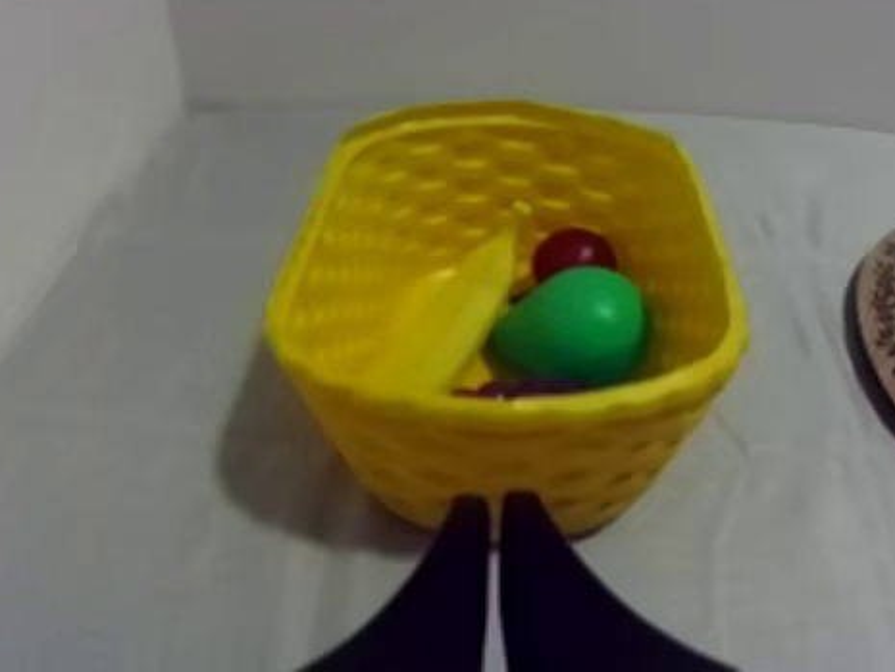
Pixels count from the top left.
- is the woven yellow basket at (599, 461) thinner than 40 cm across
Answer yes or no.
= Yes
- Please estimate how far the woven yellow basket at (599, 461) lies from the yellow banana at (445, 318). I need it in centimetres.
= 13.9
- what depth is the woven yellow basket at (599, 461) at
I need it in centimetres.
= 26.2
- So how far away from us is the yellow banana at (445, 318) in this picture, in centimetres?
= 37.6
